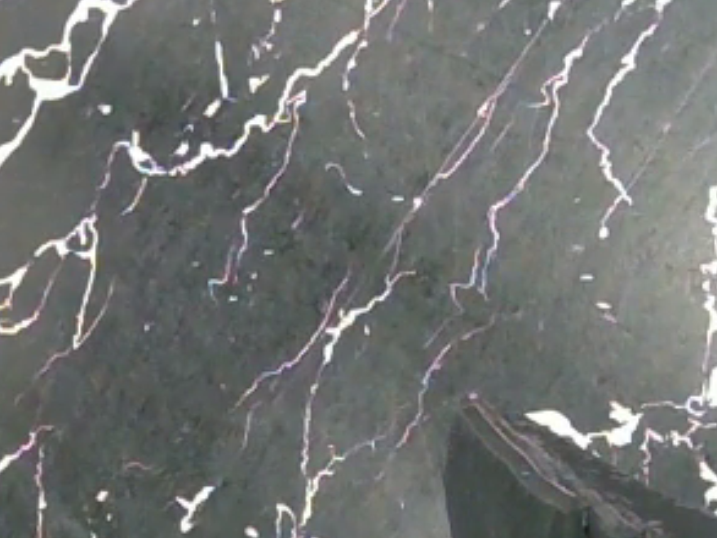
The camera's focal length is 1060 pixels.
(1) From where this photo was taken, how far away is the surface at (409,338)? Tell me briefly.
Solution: Roughly 284 mm.
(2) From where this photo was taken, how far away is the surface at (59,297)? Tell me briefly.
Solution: Roughly 323 mm.
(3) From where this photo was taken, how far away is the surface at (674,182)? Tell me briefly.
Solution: Roughly 266 mm.
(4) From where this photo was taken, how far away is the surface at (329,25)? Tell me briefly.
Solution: Roughly 301 mm.
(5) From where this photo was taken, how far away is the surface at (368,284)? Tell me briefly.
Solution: Roughly 289 mm.
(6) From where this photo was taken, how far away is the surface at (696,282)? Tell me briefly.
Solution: Roughly 262 mm.
